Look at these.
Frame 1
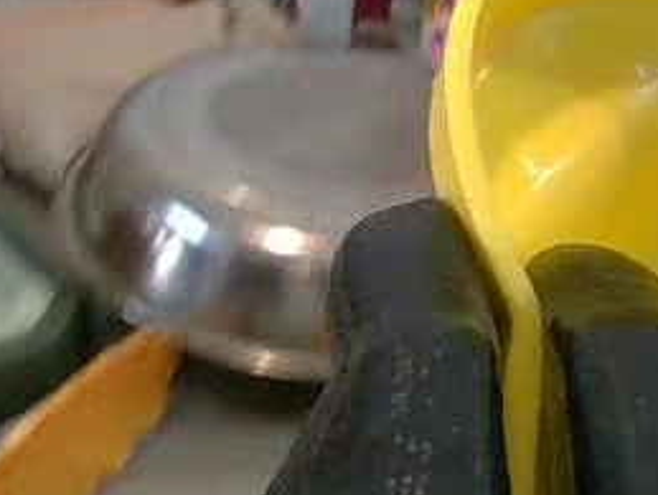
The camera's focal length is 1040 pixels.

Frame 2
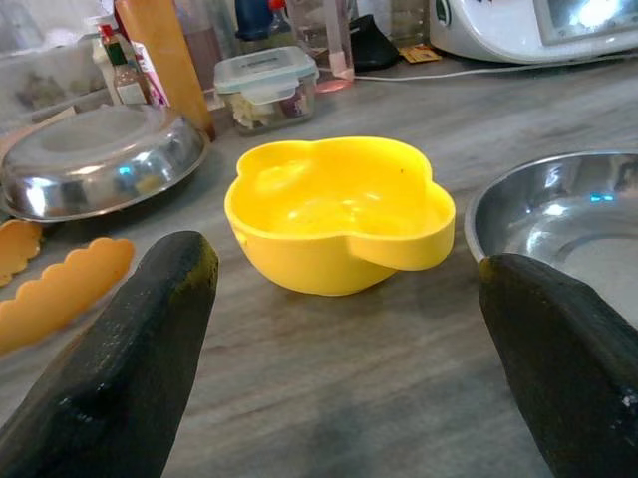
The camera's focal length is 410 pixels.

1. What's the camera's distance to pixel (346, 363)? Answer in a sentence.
Looking through the camera, pixel (346, 363) is about 7.1 in away.
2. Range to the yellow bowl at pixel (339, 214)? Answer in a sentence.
The yellow bowl at pixel (339, 214) is at a depth of 10.0 in.
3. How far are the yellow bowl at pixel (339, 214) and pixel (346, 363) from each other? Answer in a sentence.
Between the yellow bowl at pixel (339, 214) and pixel (346, 363), the distance is 4.0 in.
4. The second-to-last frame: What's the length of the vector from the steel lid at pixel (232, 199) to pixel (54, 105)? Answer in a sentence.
Measured point to point, the steel lid at pixel (232, 199) and pixel (54, 105) are 4.8 in apart.
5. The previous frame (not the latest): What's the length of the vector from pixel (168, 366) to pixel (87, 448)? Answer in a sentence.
Between pixel (168, 366) and pixel (87, 448), the distance is 1.6 in.
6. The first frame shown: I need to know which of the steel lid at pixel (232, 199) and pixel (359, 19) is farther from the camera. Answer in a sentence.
Ranking the steel lid at pixel (232, 199) and pixel (359, 19) by depth, the farther comes out as pixel (359, 19).
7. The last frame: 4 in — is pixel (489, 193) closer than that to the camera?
No.
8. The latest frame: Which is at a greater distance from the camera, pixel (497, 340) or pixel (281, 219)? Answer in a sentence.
As for pixel (497, 340) and pixel (281, 219), the farther away is pixel (281, 219).
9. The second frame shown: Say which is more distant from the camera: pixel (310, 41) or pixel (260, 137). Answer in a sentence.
Comparing pixel (310, 41) with pixel (260, 137), the object at greater depth is pixel (310, 41).
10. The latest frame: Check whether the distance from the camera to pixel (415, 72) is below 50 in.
Yes.
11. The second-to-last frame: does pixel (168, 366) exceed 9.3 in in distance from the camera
Yes.
